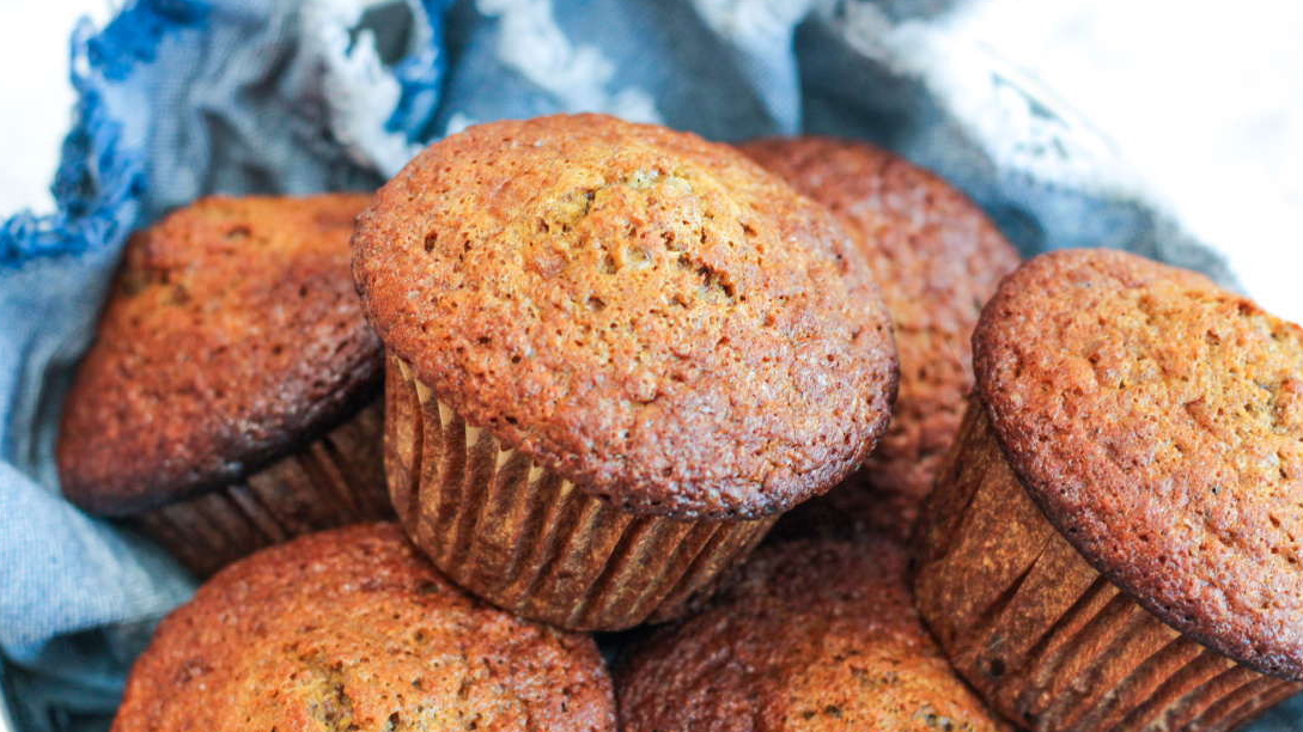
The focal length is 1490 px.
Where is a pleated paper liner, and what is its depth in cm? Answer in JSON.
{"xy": [540, 526], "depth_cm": 20.3}
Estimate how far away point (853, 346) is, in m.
0.201
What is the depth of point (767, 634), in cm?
22.8
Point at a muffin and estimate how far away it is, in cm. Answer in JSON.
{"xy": [609, 361], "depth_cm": 18.6}
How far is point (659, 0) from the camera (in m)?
0.277
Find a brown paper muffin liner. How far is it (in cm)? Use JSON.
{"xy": [1064, 627], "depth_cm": 20.2}
